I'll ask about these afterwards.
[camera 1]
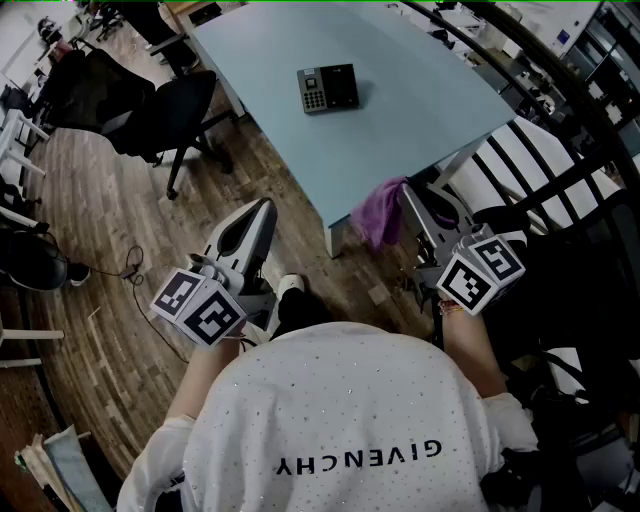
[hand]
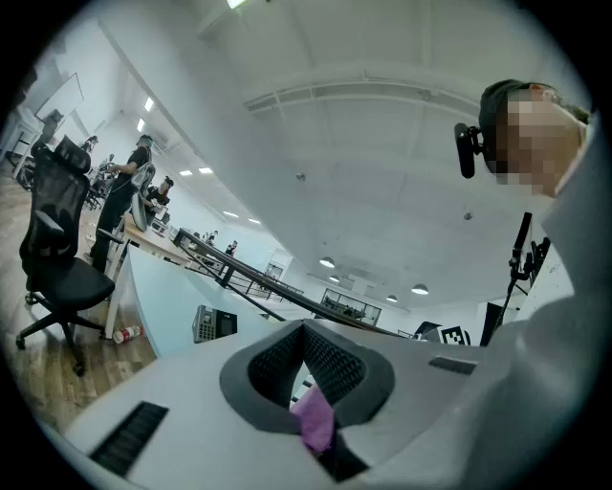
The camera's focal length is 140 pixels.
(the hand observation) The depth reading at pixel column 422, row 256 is 12.4 feet.
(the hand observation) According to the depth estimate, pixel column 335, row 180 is 10.2 feet from the camera.
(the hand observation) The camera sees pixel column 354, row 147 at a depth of 7.6 feet.
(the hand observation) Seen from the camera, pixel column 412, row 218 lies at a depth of 9.8 feet.
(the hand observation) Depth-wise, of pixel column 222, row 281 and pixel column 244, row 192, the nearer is pixel column 222, row 281.
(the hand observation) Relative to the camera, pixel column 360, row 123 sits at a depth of 6.2 feet.
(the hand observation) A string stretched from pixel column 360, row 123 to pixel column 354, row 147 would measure 1.5 feet.
